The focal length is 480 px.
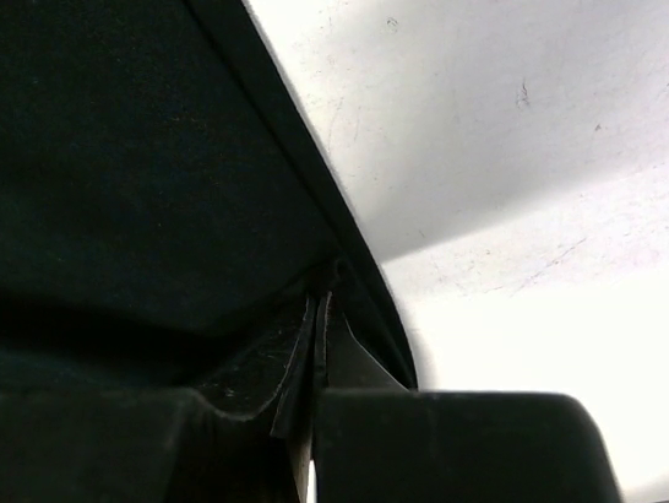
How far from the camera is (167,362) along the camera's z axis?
176 millimetres

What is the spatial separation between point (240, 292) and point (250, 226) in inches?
1.11

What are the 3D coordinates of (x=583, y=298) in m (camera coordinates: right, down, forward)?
(0.089, 0.017, 0.171)

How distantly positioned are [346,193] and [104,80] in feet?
0.219

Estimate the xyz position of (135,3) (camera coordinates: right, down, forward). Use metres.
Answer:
(-0.042, -0.053, 0.101)

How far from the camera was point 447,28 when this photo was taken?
4.27 inches

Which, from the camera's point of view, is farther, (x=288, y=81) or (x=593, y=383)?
(x=593, y=383)

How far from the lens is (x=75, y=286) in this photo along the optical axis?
15.5cm

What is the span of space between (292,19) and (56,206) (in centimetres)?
8.4

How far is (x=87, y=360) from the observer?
0.171 m

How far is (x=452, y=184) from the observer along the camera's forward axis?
136 millimetres

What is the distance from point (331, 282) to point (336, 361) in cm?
6.0

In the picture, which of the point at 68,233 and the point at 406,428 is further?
the point at 68,233

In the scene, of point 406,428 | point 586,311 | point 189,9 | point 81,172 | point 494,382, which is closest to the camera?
point 406,428

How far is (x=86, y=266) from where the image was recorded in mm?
150

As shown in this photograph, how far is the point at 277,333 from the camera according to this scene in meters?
0.111

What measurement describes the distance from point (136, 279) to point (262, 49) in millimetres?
85

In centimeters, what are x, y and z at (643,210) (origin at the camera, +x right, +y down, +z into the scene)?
(9.4, -1.3, 14.5)

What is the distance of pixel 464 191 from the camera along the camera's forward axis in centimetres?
13.8

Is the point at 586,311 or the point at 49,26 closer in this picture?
the point at 49,26

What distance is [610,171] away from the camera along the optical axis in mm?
136

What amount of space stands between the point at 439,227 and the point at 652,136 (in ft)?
0.203

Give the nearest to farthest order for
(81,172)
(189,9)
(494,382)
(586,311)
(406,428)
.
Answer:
(406,428), (189,9), (81,172), (586,311), (494,382)
